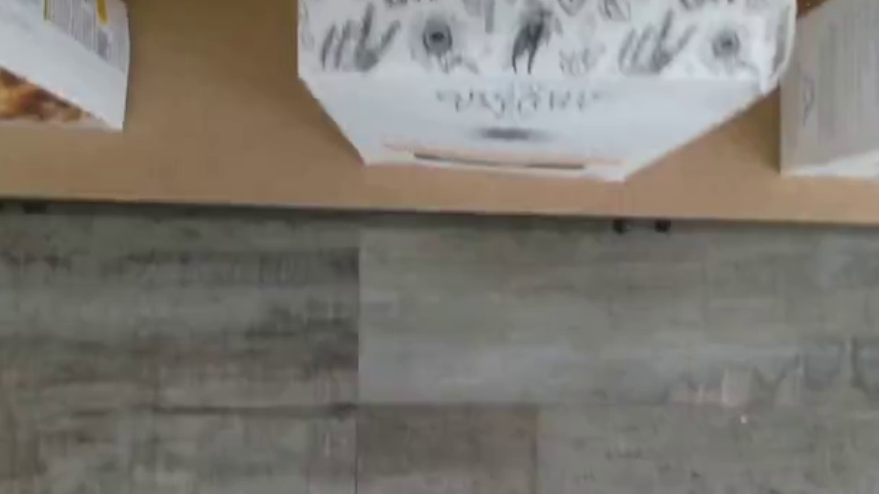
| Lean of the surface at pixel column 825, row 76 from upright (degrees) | 1 |
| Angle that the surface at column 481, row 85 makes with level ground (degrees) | 85 |
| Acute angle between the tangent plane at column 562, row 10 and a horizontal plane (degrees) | 12 |
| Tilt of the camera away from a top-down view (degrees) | 1 |
